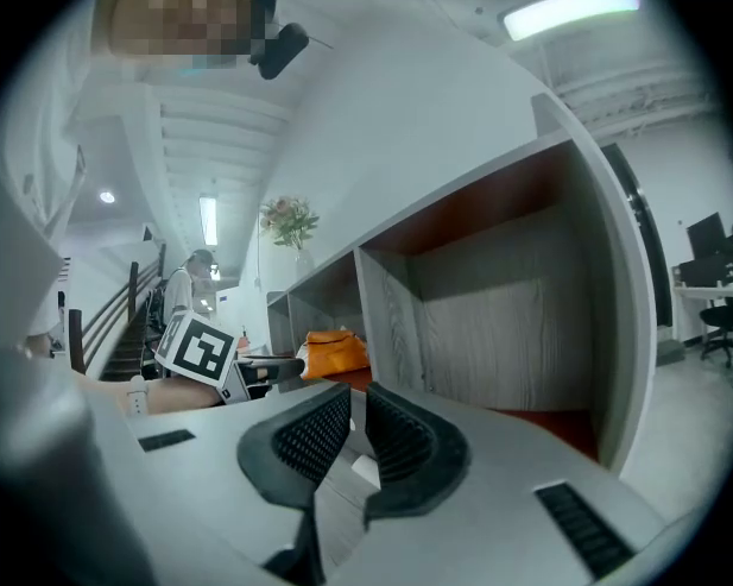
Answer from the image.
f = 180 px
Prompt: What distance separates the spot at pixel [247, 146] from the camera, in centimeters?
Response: Approximately 122.2 cm.

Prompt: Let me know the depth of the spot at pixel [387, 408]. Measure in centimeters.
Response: Approximately 8.0 cm.

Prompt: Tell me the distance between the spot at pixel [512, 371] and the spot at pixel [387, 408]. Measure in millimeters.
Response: Approximately 237 mm.

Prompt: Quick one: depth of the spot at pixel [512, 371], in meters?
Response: Approximately 0.202 m.

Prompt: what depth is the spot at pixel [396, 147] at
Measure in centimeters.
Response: Approximately 34.5 cm.

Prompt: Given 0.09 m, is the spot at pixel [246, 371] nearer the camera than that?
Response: No.

